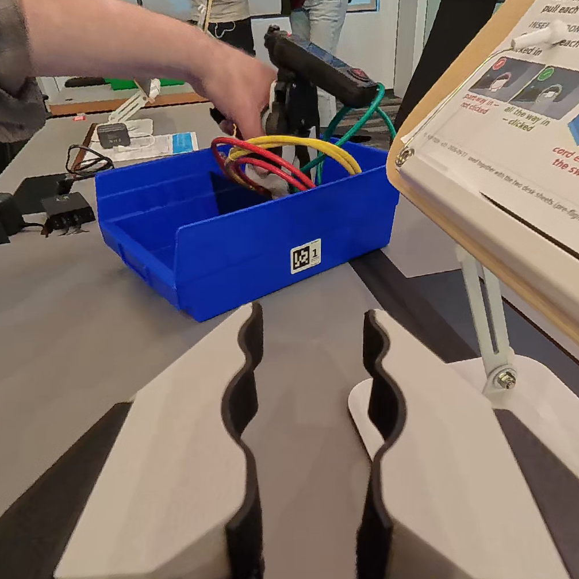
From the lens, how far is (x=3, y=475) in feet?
1.029

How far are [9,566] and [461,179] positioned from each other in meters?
0.217

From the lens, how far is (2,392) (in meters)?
0.392

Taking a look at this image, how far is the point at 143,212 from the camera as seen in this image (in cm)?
59.1

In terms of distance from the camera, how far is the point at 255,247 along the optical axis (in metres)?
0.460

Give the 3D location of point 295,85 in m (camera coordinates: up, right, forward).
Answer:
(0.211, 0.010, 0.538)

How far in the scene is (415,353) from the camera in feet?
0.354

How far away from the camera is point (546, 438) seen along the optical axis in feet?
0.968

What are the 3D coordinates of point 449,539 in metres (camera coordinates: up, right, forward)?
(-0.037, 0.024, 0.062)

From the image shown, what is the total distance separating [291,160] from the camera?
569 mm

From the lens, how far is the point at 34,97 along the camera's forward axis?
1.605 ft

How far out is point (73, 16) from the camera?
0.444 meters

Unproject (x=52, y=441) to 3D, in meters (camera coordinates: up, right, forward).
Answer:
(-0.115, -0.174, 0.338)
